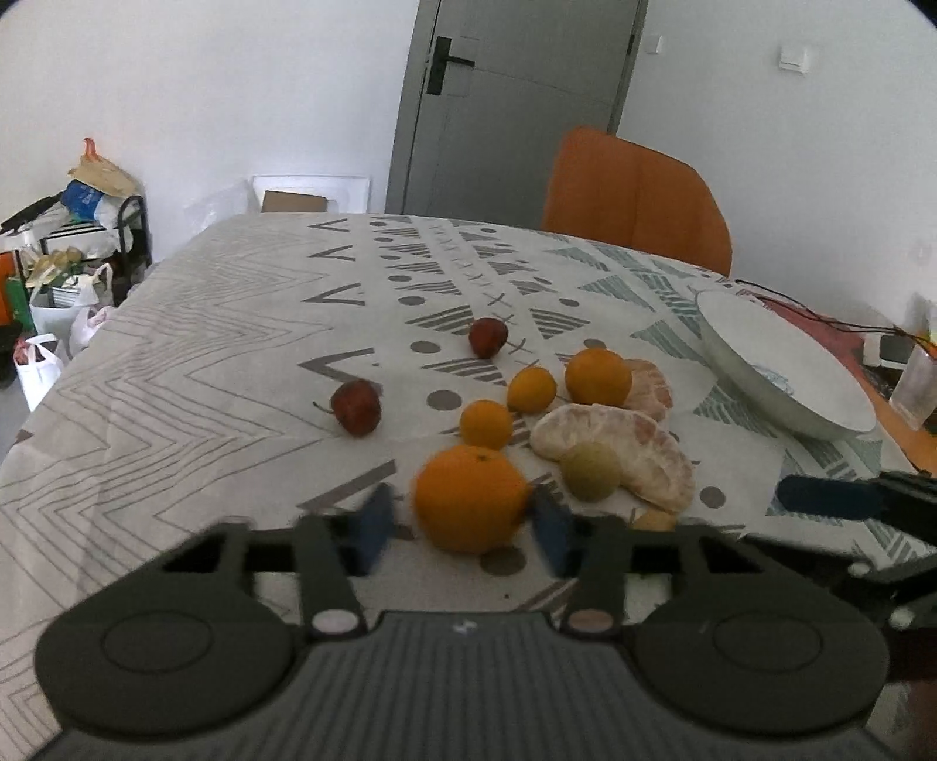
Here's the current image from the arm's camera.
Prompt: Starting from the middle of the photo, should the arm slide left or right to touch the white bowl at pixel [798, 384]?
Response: Right

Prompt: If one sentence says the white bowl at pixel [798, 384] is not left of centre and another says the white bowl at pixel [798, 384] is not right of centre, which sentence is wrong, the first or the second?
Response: The second

